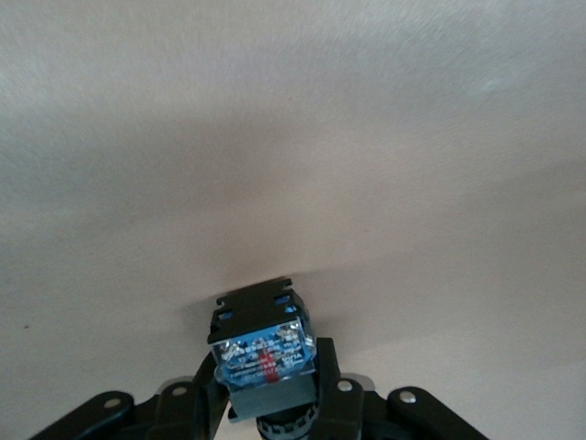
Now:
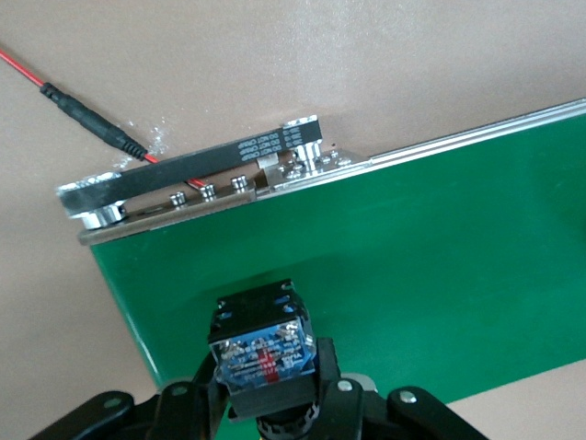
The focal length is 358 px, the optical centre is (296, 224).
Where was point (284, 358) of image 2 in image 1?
moved
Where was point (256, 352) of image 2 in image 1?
moved
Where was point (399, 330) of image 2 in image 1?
out of view
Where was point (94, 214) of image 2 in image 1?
out of view
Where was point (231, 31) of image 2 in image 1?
out of view
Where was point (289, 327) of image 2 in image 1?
moved
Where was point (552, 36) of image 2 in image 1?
out of view
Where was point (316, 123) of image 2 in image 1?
out of view
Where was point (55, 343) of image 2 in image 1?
[522, 342]
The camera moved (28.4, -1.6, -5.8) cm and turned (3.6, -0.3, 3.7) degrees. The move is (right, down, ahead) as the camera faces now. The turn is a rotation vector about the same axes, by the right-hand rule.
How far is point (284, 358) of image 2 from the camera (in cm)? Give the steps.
Same point in image 1: it moved, so can't triangulate
Depth by eye ~ 12.8 cm
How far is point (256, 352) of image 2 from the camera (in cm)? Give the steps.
Same point in image 1: it moved, so can't triangulate
Depth by eye ~ 12.6 cm
